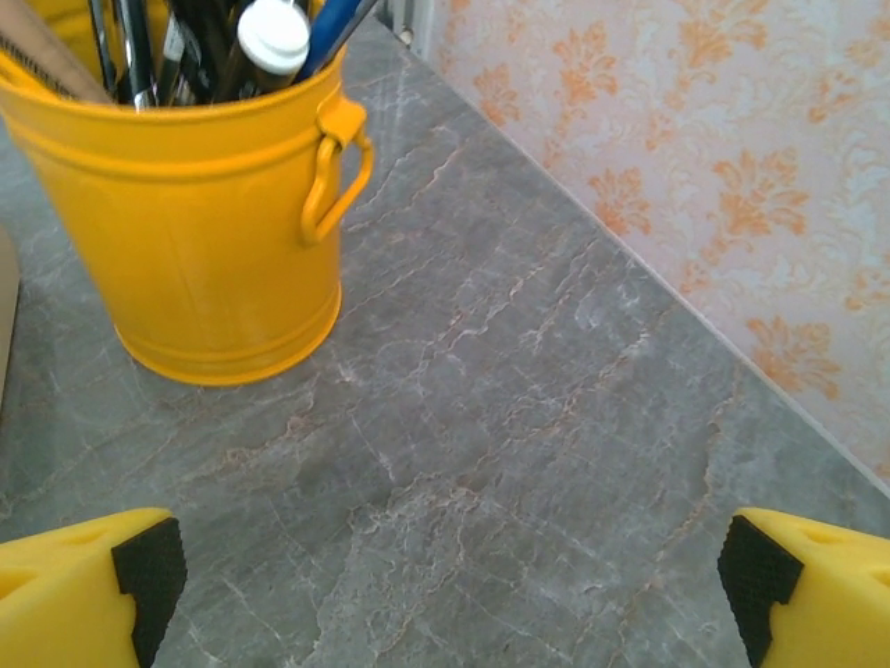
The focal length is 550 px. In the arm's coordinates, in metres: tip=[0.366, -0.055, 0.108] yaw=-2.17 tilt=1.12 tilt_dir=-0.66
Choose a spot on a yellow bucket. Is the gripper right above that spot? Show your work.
Yellow bucket: at (195, 209)
Where the gripper would land: (413, 631)
Offset right in the image ≈ -0.067 m
Offset up in the image ≈ 0.082 m
Image right, in the arm's axes = (cos(yaw), sin(yaw)) = (cos(-2.17), sin(-2.17)) = (-0.564, -0.826)
Image up, in the arm's axes = (-sin(yaw), cos(yaw)) = (0.826, -0.564)
Move = offset right · image right + offset up · image up = -0.067 · (-0.564, -0.826) + 0.082 · (0.826, -0.564) = (0.106, 0.009) m
Goal = tip + move = (0.366, -0.055) + (0.106, 0.009) = (0.472, -0.046) m
Distance to move = √(0.106² + 0.009²) = 0.106 m
Lined up (within 0.02 m)? 0.106 ≥ 0.02, so no
